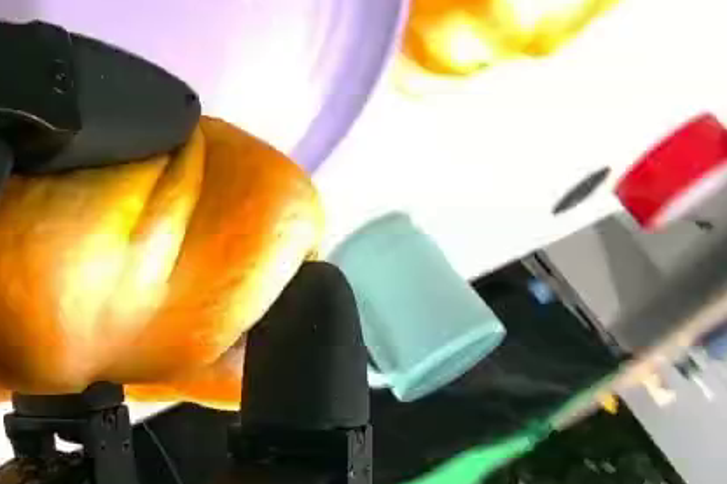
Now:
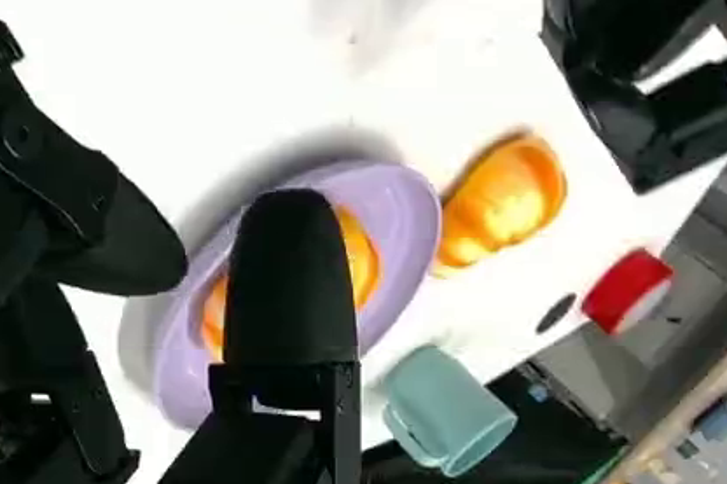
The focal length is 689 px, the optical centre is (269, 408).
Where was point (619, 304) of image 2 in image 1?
[665, 189]
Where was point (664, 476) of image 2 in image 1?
[658, 392]
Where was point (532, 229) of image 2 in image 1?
[574, 23]
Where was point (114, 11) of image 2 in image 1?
out of view
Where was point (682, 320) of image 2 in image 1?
[712, 224]
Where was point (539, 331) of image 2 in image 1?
[555, 211]
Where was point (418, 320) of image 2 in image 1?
[383, 174]
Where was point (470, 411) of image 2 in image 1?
[442, 314]
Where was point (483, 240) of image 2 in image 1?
[488, 29]
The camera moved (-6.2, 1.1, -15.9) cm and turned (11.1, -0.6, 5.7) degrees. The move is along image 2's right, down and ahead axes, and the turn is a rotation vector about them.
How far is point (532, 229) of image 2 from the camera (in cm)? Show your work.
Match in image 1: (574, 23)
Lens distortion: too large to triangulate
Depth: about 43.2 cm
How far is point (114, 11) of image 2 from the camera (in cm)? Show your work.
Match in image 1: out of view, so can't triangulate
Depth: about 21.9 cm
